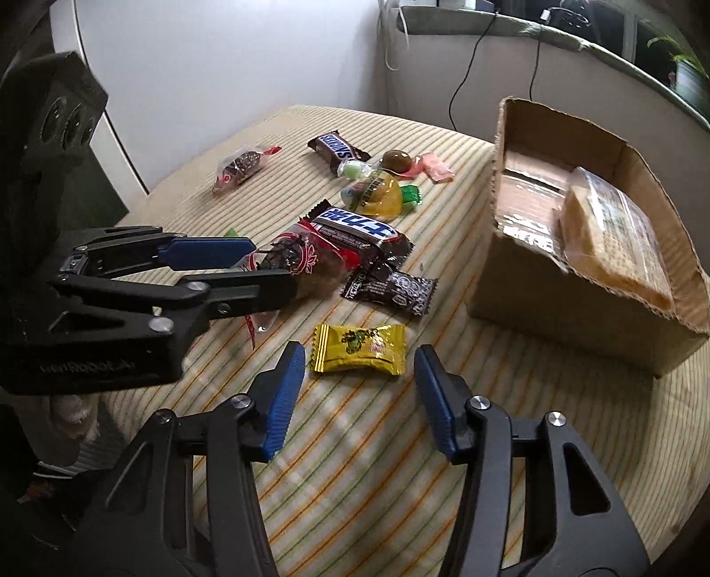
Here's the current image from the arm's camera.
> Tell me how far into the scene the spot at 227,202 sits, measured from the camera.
roughly 9.4 in
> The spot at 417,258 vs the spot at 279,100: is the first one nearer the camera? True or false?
true
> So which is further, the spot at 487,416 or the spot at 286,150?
the spot at 286,150
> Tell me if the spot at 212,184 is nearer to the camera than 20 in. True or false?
true
